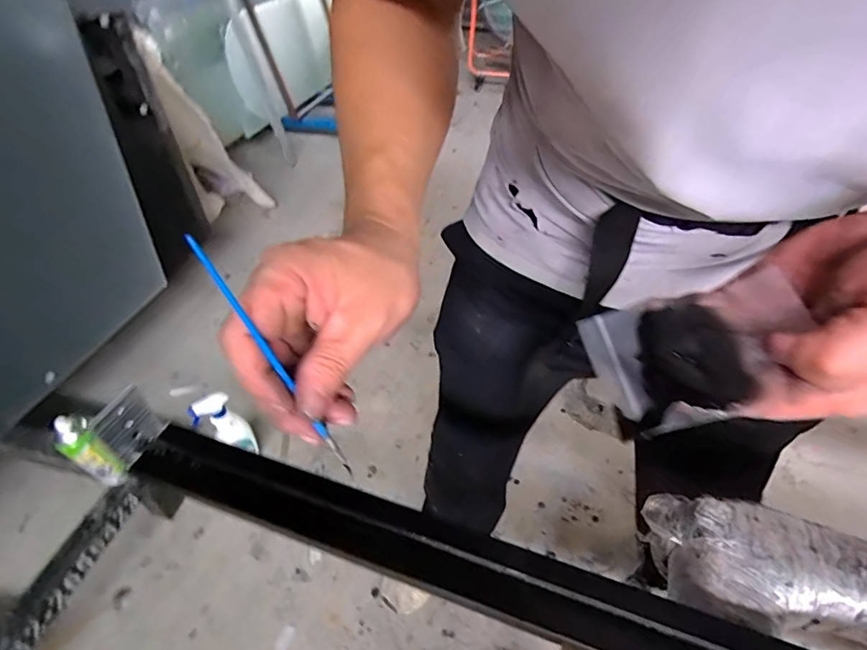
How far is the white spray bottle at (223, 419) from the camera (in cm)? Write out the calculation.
Edge pixels: (212, 393), (259, 453)
Physical size: about 17.8 cm
Size in pixels = sqrt((259 - 212)^2 + (453 - 393)^2) = 76 px
Focal length: about 460 px
Depth = focal length * physical size / size in pixels = 460 * 17.8 / 76 = 107.7 cm
